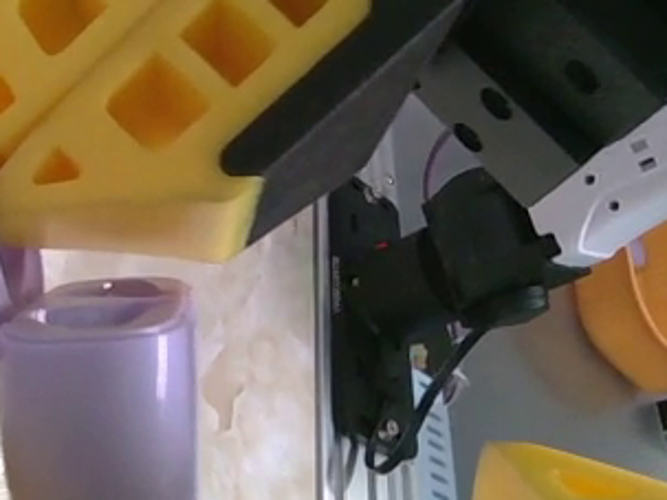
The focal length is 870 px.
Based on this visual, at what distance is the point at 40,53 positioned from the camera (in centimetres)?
10.6

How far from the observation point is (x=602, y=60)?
128 millimetres

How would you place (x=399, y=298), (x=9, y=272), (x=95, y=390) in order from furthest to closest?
(x=399, y=298) → (x=9, y=272) → (x=95, y=390)

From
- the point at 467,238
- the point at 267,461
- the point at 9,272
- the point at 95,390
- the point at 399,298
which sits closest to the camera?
the point at 95,390

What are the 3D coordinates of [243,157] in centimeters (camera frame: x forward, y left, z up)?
(10.2, 1.1, 1.1)

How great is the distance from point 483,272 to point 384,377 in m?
0.105

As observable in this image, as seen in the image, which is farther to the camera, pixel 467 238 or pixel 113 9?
pixel 467 238

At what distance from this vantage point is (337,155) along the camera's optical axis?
0.393 feet

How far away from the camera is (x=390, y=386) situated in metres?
0.569

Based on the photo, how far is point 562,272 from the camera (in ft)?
1.635

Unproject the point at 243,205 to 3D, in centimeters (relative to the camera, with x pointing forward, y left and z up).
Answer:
(10.6, 1.1, 0.5)

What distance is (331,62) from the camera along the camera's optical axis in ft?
0.333

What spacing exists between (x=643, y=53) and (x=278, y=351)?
403mm

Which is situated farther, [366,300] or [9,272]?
[366,300]

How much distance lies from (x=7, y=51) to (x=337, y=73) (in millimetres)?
43

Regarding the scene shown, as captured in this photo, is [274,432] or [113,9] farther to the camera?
[274,432]

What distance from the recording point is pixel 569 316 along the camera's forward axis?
0.864 metres

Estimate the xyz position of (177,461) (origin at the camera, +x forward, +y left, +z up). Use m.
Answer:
(0.093, 0.017, -0.022)

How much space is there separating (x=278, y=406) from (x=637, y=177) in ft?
0.737

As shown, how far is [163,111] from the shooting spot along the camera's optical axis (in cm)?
10.8

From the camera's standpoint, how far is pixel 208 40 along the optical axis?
107 millimetres

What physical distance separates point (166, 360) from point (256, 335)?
41.5 cm
